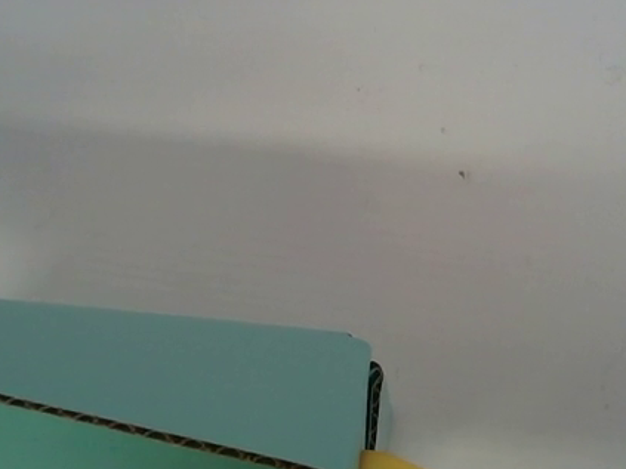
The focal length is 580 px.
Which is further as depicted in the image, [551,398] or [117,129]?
[117,129]

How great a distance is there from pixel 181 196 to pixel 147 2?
98 millimetres

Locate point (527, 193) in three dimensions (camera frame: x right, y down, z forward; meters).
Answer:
(0.081, -0.015, 0.215)

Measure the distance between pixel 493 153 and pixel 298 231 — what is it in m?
0.081

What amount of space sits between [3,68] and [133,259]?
114mm

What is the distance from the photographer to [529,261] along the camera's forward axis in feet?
0.675

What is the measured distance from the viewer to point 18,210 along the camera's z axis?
238mm

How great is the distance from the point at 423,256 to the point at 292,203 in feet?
0.178

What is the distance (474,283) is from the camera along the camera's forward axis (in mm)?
205

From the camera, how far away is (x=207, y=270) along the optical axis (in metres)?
0.220

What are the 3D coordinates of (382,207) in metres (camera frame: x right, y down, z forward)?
(0.026, -0.010, 0.220)

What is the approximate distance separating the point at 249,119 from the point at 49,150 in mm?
85

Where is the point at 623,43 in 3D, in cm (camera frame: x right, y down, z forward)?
(12.6, -7.7, 23.2)

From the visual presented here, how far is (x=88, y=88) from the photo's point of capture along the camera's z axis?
0.255m

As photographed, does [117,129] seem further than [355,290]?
Yes

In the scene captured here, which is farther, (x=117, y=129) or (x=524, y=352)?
(x=117, y=129)

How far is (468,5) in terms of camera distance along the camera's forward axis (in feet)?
0.811

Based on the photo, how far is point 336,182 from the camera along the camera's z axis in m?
0.226

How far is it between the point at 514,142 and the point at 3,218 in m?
0.205

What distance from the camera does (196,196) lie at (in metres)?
0.231

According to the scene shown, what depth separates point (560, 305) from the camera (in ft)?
0.652
